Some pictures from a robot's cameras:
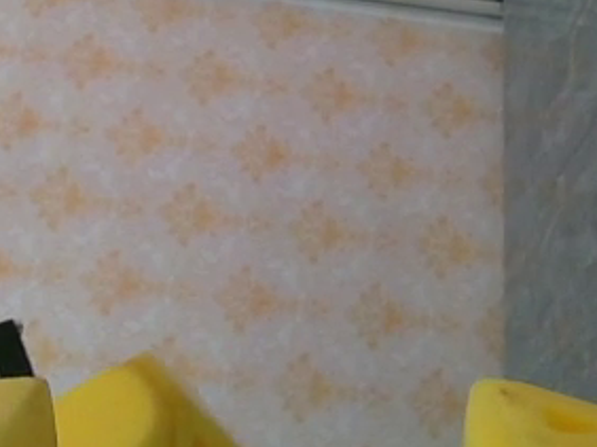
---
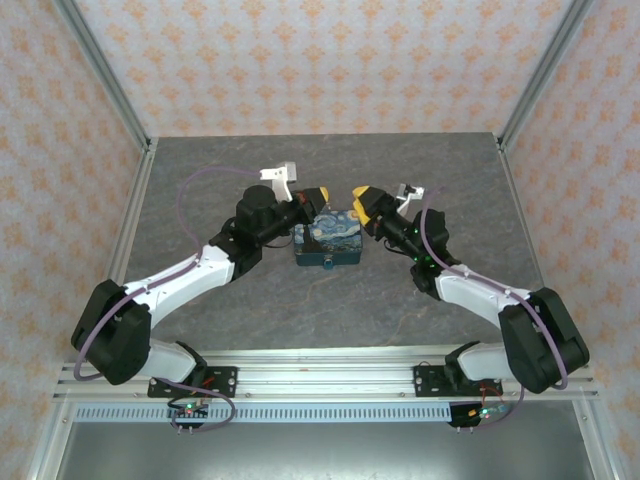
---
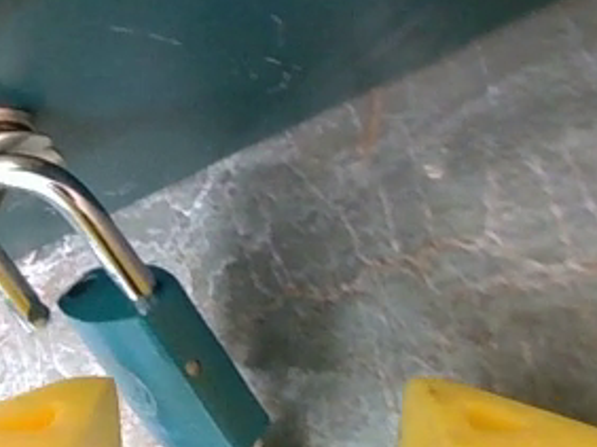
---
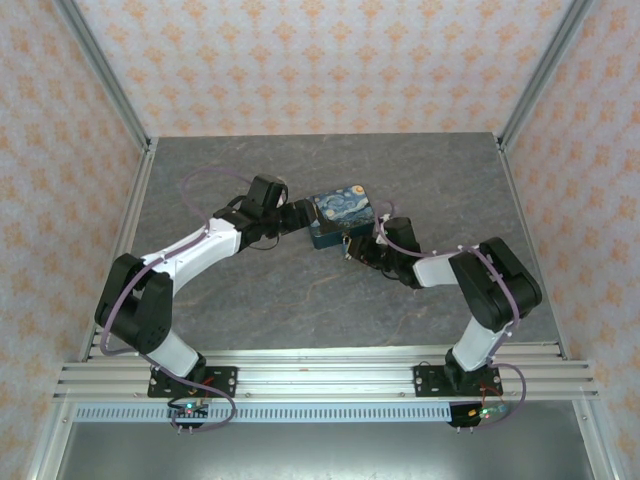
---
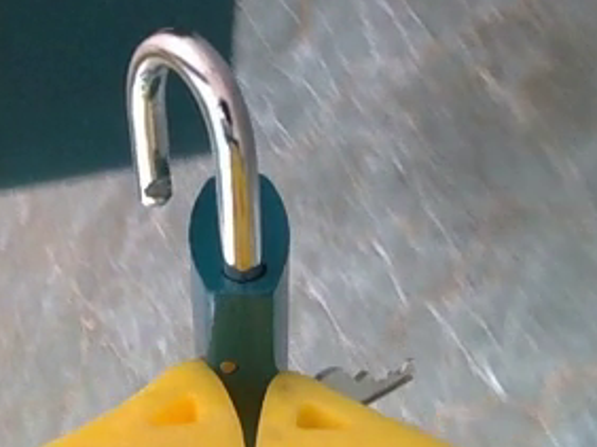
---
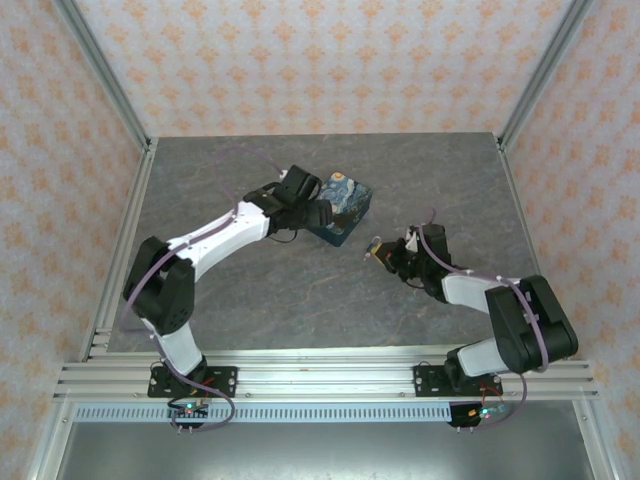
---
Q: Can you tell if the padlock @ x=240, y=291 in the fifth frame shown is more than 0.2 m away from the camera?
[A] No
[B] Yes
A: A
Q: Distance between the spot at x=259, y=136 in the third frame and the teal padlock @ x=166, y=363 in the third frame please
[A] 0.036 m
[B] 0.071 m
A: A
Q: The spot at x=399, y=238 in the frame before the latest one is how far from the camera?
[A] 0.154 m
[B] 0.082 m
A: A
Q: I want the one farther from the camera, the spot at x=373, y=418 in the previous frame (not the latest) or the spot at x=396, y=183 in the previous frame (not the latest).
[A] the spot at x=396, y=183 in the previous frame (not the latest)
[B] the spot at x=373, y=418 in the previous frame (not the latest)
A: A
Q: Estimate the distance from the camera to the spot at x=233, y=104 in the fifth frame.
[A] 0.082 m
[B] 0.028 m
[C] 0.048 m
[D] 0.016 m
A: A
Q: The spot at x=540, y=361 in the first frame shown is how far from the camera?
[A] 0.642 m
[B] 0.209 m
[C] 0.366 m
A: A
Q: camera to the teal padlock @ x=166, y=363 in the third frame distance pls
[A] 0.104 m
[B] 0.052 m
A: A
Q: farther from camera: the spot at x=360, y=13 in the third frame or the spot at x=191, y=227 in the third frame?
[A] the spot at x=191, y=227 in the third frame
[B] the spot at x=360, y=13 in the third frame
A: A
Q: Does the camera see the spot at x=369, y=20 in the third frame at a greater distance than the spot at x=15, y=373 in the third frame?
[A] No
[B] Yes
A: A
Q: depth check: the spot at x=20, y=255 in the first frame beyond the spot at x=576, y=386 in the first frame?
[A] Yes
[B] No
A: A
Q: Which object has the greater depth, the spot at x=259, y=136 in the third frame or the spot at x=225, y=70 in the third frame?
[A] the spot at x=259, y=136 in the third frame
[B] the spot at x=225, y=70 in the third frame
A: A
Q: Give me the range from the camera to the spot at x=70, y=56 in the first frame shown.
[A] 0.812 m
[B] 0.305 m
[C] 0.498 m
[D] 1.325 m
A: A
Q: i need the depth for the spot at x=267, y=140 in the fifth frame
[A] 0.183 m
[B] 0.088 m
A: A
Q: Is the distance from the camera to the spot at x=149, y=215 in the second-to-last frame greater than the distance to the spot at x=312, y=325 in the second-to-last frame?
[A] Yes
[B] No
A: A
